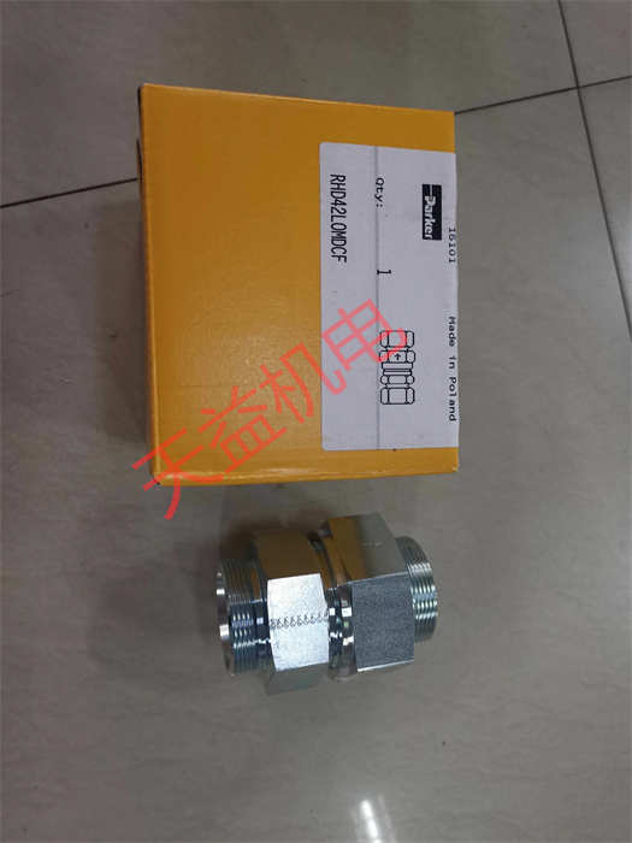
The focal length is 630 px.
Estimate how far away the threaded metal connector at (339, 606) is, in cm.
30.7
